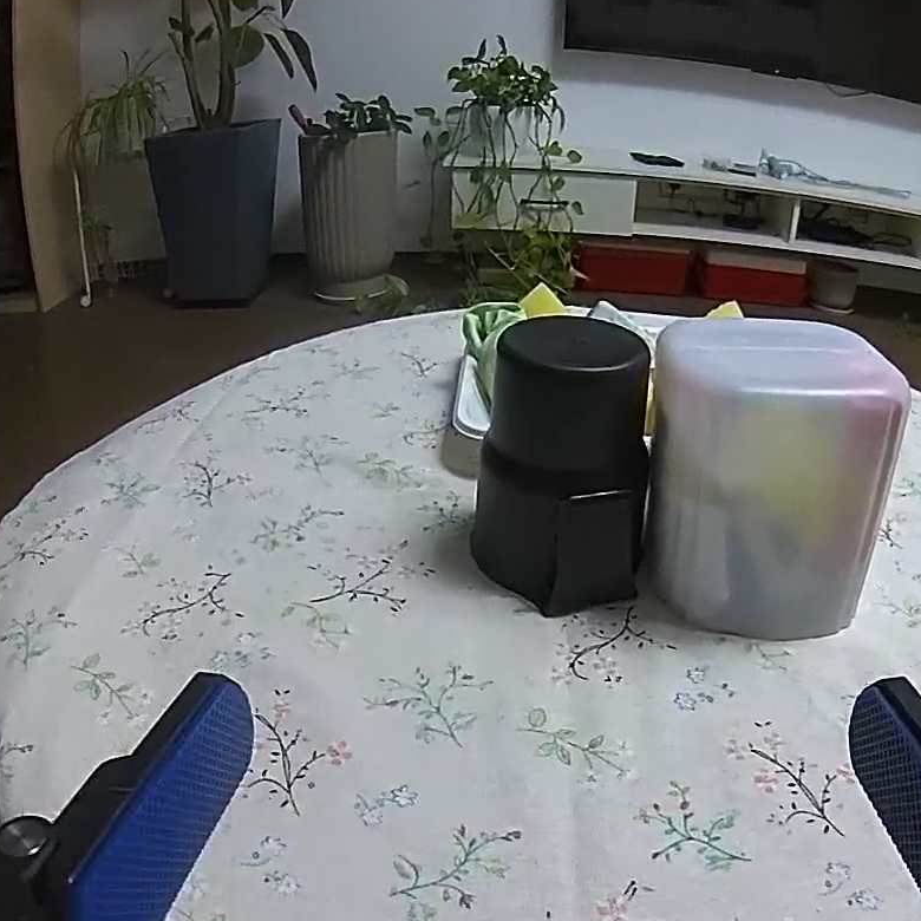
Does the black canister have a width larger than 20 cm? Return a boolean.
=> false
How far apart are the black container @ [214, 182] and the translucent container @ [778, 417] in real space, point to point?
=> about 194.2 cm
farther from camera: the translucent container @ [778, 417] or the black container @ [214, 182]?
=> the black container
